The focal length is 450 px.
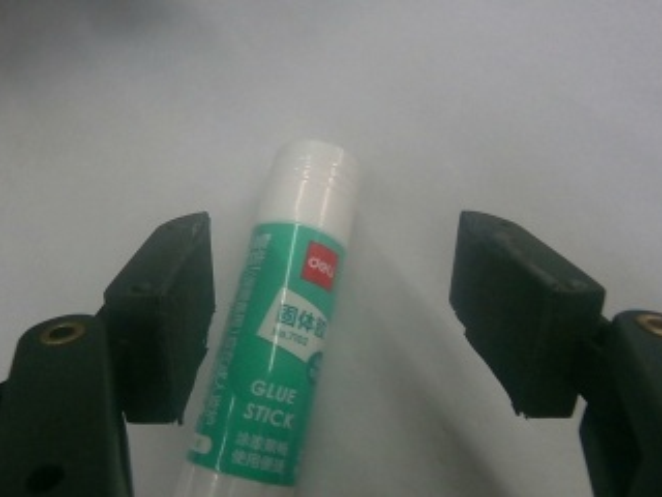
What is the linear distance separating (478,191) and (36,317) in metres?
0.138

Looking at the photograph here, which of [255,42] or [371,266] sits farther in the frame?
[255,42]

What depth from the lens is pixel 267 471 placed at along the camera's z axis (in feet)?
0.298

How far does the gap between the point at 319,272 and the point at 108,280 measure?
0.220 ft

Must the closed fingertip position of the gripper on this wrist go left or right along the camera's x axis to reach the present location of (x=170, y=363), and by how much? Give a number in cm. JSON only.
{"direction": "left", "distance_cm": 2.7}

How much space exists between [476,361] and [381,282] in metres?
0.032

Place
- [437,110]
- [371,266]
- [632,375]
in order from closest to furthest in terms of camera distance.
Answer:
[632,375], [371,266], [437,110]

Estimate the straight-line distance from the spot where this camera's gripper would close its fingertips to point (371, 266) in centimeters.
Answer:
2.1

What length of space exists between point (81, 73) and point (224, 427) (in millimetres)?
145

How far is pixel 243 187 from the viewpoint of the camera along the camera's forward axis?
0.142 metres

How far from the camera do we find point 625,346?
6.7cm

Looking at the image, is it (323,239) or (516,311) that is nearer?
(516,311)

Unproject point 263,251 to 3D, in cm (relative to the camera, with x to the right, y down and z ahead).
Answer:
(-1.6, 0.1, 10.8)

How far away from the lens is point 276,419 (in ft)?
0.310

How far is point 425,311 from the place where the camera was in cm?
12.6

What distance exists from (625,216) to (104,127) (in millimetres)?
170

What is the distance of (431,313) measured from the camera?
0.413ft

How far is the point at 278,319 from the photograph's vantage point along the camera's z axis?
10.1 centimetres

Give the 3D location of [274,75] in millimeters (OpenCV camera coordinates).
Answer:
(-21, -62, 161)

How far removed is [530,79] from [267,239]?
0.369 feet

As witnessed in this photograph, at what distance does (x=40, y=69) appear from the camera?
0.165 meters

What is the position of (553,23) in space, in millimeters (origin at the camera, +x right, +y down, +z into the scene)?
(82, -83, 170)

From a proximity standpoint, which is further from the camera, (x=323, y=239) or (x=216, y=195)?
(x=216, y=195)

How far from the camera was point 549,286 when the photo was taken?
7.3 cm

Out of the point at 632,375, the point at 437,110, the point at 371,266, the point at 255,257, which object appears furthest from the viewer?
the point at 437,110

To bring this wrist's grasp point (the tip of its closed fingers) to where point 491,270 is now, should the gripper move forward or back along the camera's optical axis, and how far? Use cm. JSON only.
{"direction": "back", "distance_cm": 2.5}

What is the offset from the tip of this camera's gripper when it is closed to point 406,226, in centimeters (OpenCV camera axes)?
(2.1, -1.3, 2.4)
